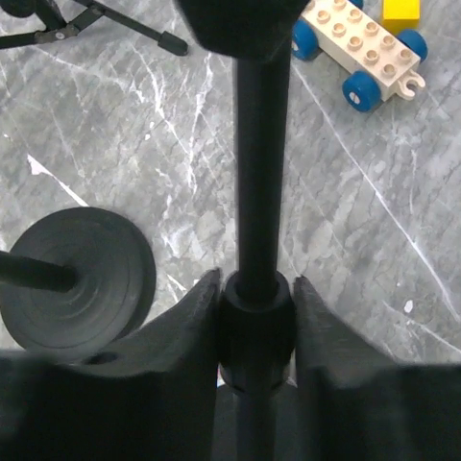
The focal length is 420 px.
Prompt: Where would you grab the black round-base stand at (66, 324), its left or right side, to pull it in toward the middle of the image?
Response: Right.

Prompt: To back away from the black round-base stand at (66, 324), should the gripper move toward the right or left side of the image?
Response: Right.

